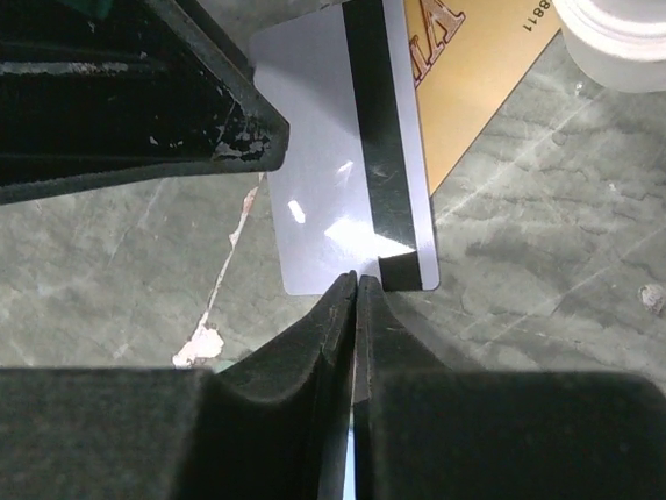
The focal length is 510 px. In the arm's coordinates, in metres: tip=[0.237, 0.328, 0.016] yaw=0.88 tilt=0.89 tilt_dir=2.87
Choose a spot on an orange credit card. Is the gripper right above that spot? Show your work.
Orange credit card: at (478, 1)
Going straight down, the gripper lands at: (366, 282)
Offset right in the picture ~ 0.034 m
Offset up in the picture ~ 0.078 m
Picture right, in the arm's axes = (cos(yaw), sin(yaw)) = (cos(0.88), sin(0.88)) = (0.637, 0.771)
Picture up, in the arm's axes = (-sin(yaw), cos(yaw)) = (-0.771, 0.637)
Move = offset right * picture right + offset up * picture up = 0.034 * (0.637, 0.771) + 0.078 * (-0.771, 0.637) = (-0.038, 0.076) m
Target = tip + move = (0.237, 0.328) + (-0.038, 0.076) = (0.199, 0.404) m
Distance to move = sqrt((-0.038)**2 + 0.076**2) = 0.085 m
Lined up (within 0.02 m)? 0.085 >= 0.02, so no
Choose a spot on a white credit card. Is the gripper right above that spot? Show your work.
White credit card: at (351, 208)
Going straight down, the gripper lands at: (366, 282)
Offset right in the picture ~ -0.004 m
Offset up in the picture ~ 0.022 m
Picture right, in the arm's axes = (cos(yaw), sin(yaw)) = (cos(0.88), sin(0.88)) = (0.637, 0.771)
Picture up, in the arm's axes = (-sin(yaw), cos(yaw)) = (-0.771, 0.637)
Move = offset right * picture right + offset up * picture up = -0.004 * (0.637, 0.771) + 0.022 * (-0.771, 0.637) = (-0.020, 0.011) m
Target = tip + move = (0.237, 0.328) + (-0.020, 0.011) = (0.217, 0.339) m
Distance to move = sqrt((-0.020)**2 + 0.011**2) = 0.023 m
Lined up (within 0.02 m)? 0.023 >= 0.02, so no
